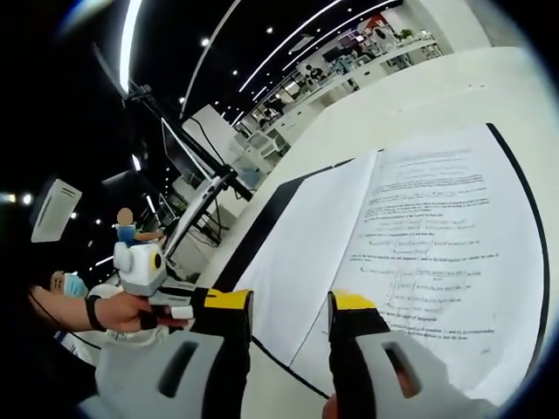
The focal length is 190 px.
<question>Which is farther from the spot the photo was taken from, the point at (302,118) or the point at (429,228)? Answer in a sentence.</question>
<answer>I'd go with the point at (302,118).</answer>
<question>Depth estimate for the point at (279,153), please. Measure in centimeters. Tell me briefly.</question>
<answer>Roughly 325.7 centimetres.</answer>
<question>From the camera, how far is the point at (303,182), in centimeters? Tell me briefly.</question>
<answer>Close to 39.3 centimetres.</answer>
<question>I want to know how far the point at (375,229) is from the camera. Measure in centimeters. Tell me briefly.</question>
<answer>Roughly 16.5 centimetres.</answer>
<question>In terms of depth, which comes first from the camera: the point at (242,139) or the point at (353,101)? Tell me briefly.</question>
<answer>The point at (353,101), I think.</answer>
